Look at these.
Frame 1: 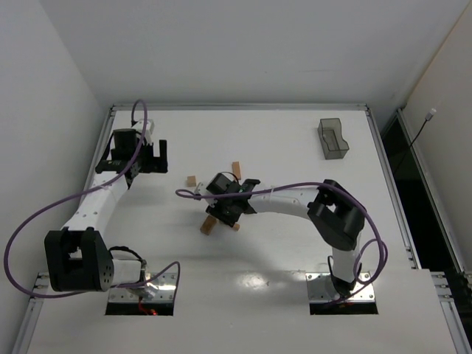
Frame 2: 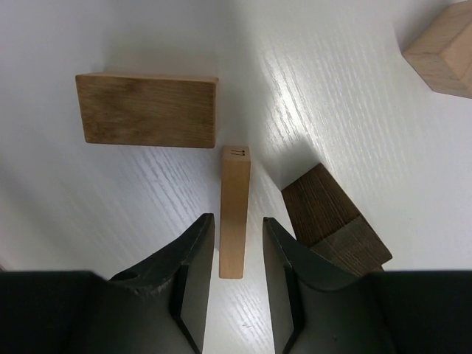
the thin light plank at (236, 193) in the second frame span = 0.077 m
